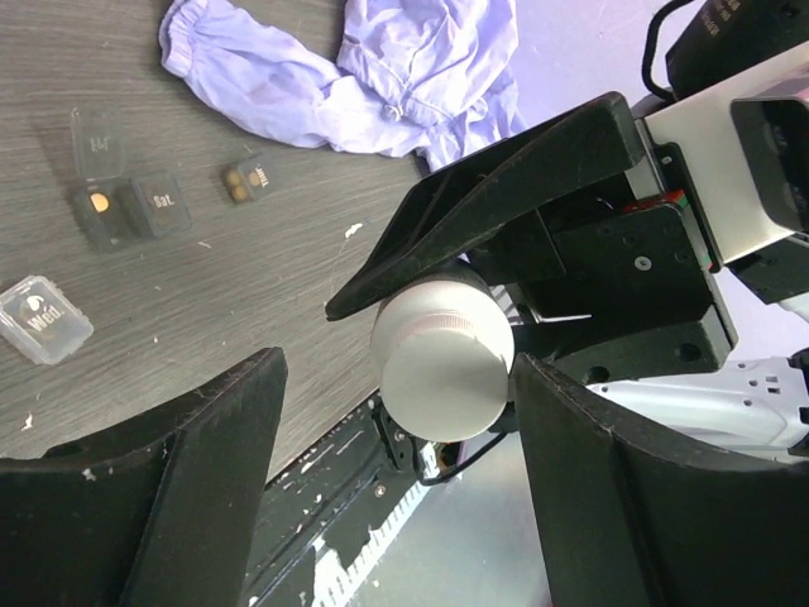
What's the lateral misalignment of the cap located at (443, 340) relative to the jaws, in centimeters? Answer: For the cap located at (443, 340): 1.3 centimeters right.
